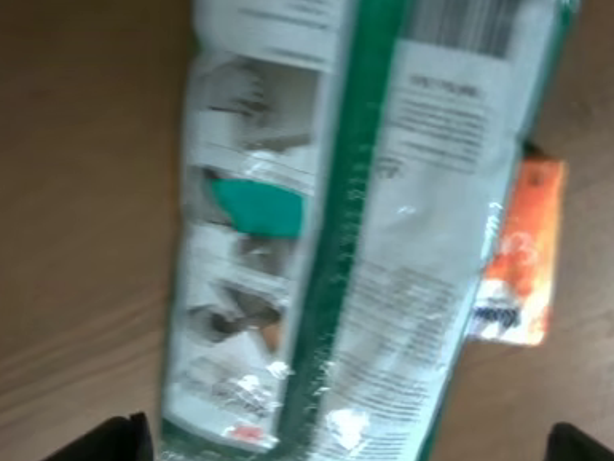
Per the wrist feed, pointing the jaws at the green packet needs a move up.
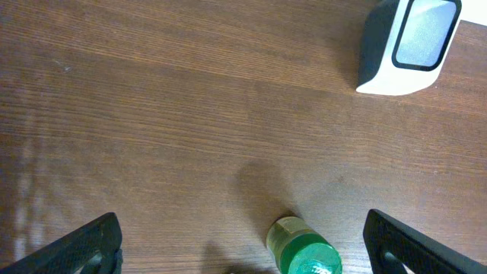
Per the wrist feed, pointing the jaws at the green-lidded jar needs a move down.
